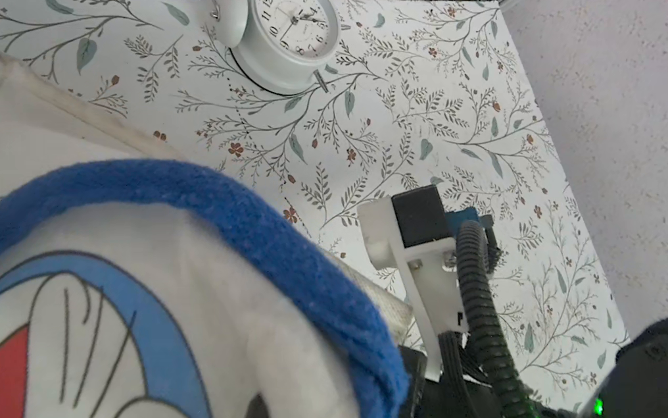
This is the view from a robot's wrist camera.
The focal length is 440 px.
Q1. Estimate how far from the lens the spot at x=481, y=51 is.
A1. 63 cm

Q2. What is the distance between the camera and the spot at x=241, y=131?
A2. 41 cm

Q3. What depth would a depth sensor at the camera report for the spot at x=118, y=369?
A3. 12 cm

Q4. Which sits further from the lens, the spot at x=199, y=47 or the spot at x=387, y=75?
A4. the spot at x=387, y=75

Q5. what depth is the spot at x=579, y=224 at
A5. 66 cm

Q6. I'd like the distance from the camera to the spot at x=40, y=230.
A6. 13 cm

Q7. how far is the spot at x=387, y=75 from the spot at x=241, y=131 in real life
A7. 21 cm

